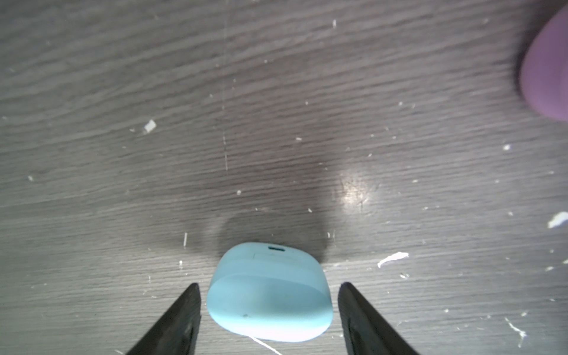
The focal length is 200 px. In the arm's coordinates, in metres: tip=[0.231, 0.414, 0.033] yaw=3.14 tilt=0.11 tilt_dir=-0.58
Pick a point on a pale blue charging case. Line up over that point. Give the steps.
Pale blue charging case: pixel (270, 291)
Where the gripper would land: (275, 292)
Error right in the image ≈ -0.002 m
Error up in the image ≈ 0.008 m
Image right, in the arm's axes = (cos(yaw), sin(yaw)) = (cos(3.14), sin(3.14)) = (-1.000, 0.002)
Image up, in the arm's axes = (-sin(yaw), cos(yaw)) = (-0.002, -1.000)
Move = error right × image right + error up × image up = -0.002 × (-1.000, 0.002) + 0.008 × (-0.002, -1.000) = (0.002, -0.008) m
New position = tip + move = (0.231, 0.414) + (0.002, -0.008) = (0.233, 0.406) m
Length of the move = √(0.002² + (-0.008)²) = 0.008 m
Lined up before moving (within 0.02 m)? 0.008 < 0.02, so yes
